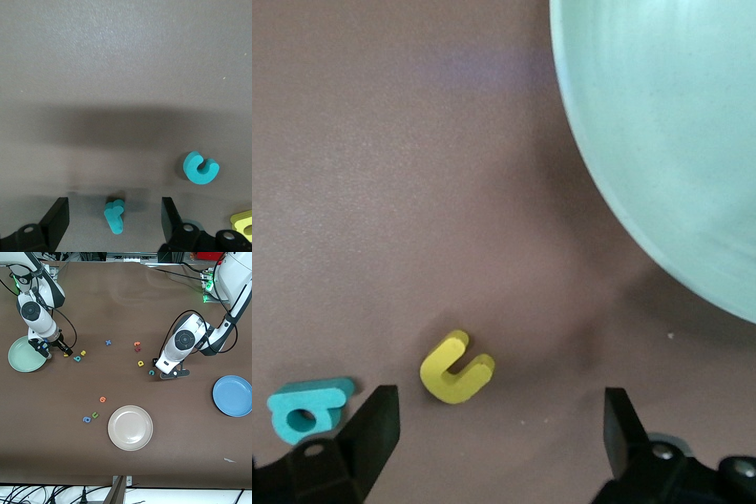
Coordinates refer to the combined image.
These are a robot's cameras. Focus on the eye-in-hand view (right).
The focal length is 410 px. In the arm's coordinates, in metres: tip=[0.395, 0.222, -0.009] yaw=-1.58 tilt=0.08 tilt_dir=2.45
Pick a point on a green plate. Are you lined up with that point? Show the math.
Green plate: pixel (718, 159)
Spot straight below the gripper: (505, 401)
Error right in the image ≈ 0.075 m
Error up in the image ≈ 0.095 m
Image right, in the arm's axes = (cos(yaw), sin(yaw)) = (cos(-1.58), sin(-1.58)) = (-0.009, -1.000)
Image up, in the arm's axes = (-sin(yaw), cos(yaw)) = (1.000, -0.009)
Move = error right * image right + error up * image up = 0.075 * (-0.009, -1.000) + 0.095 * (1.000, -0.009) = (0.094, -0.076) m
Goal = tip + move = (0.395, 0.222) + (0.094, -0.076) = (0.489, 0.146) m
Length of the move = sqrt(0.094^2 + (-0.076)^2) = 0.121 m
Lined up (within 0.02 m)? 0.121 >= 0.02, so no
